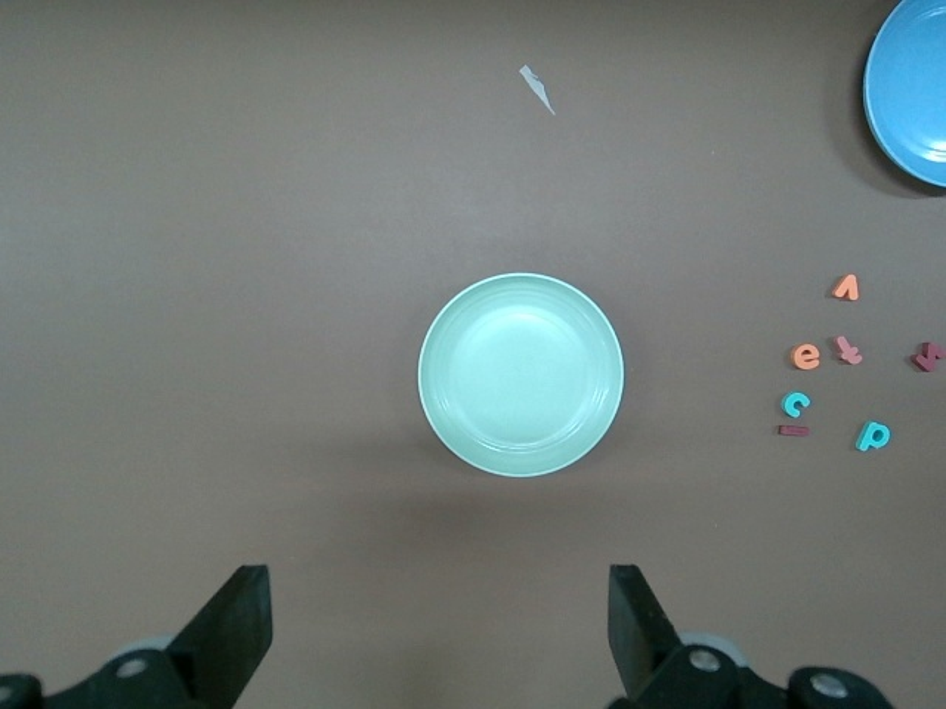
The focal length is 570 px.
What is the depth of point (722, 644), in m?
0.589
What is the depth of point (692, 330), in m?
0.572
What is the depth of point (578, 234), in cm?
56.4
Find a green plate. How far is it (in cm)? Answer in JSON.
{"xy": [521, 374], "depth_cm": 57.1}
